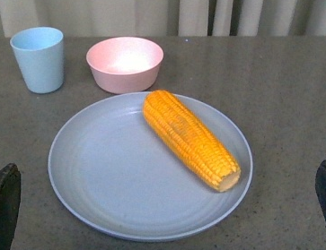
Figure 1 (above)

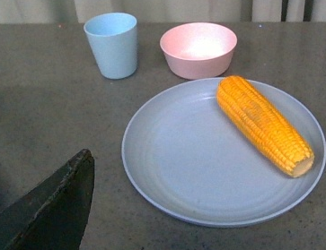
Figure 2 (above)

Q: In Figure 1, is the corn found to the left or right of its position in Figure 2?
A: Left.
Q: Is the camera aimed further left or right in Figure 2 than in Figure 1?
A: Left.
